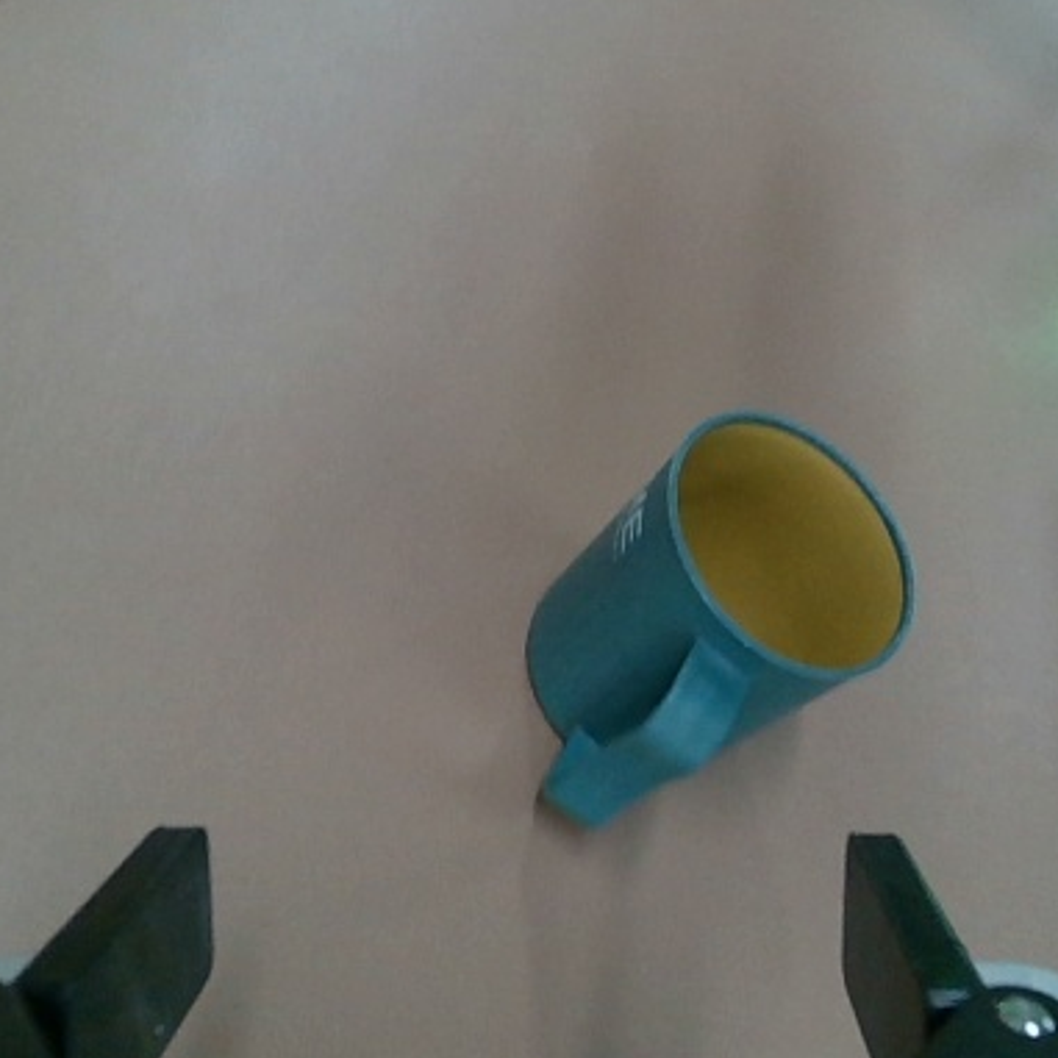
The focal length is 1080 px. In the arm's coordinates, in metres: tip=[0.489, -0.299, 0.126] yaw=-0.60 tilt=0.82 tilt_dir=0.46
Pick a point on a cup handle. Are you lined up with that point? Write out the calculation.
Cup handle: pixel (598, 781)
Where the gripper would land if lowered straight down: (306, 984)
Error right in the image ≈ 0.065 m
Error up in the image ≈ 0.050 m
Image right, in the arm's axes = (cos(yaw), sin(yaw)) = (cos(-0.60), sin(-0.60)) = (0.825, -0.565)
Image up, in the arm's axes = (-sin(yaw), cos(yaw)) = (0.565, 0.825)
Move = error right × image right + error up × image up = 0.065 × (0.825, -0.565) + 0.050 × (0.565, 0.825) = (0.082, 0.005) m
Target = tip + move = (0.489, -0.299) + (0.082, 0.005) = (0.571, -0.294) m
Length of the move = √(0.082² + 0.005²) = 0.082 m
Lined up (within 0.02 m)? 0.082 ≥ 0.02, so no
